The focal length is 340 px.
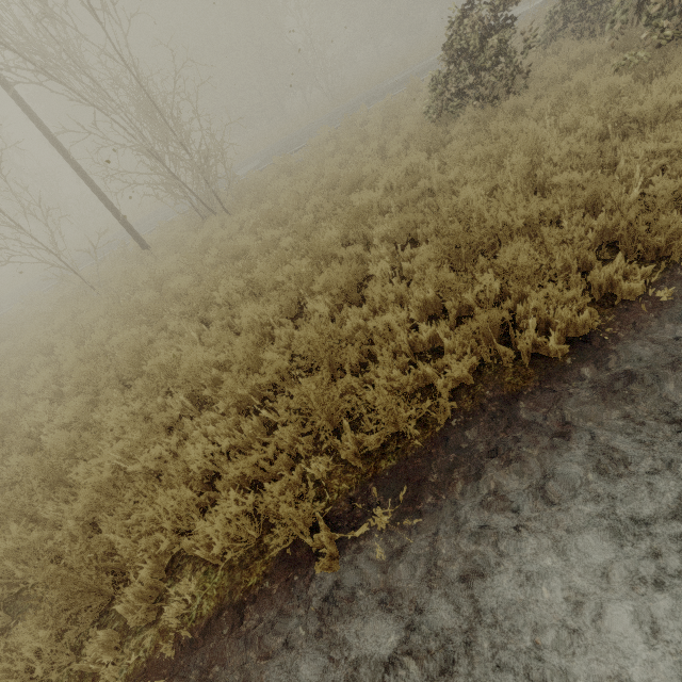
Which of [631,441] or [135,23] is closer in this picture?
[631,441]

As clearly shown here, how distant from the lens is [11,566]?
368cm

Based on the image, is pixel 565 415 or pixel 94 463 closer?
pixel 565 415

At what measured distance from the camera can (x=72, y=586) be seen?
325 cm

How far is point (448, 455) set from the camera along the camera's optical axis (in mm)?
3137

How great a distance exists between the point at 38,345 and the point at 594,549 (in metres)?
12.2

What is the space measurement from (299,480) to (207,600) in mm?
1270

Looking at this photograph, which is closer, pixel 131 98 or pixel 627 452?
pixel 627 452

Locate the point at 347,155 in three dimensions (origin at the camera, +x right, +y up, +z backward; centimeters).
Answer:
(23, 627, -1149)

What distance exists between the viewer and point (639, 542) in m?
2.29

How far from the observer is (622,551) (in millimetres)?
2291

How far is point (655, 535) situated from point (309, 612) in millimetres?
2553

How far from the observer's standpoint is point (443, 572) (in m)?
2.55

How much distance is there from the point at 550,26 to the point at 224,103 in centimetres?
2964

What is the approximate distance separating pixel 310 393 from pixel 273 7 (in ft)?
110

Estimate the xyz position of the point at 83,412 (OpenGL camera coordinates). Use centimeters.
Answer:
(-479, -134, -634)

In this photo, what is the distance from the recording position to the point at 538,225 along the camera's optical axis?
454 cm

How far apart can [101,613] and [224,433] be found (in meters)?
2.01

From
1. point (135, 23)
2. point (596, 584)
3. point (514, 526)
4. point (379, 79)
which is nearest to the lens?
point (596, 584)

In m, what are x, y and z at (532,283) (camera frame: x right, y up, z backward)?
(2.14, 0.64, -3.81)

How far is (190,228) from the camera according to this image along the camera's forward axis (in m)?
13.3

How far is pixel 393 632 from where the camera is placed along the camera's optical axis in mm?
2457

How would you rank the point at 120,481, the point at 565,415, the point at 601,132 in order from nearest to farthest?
the point at 565,415 → the point at 120,481 → the point at 601,132
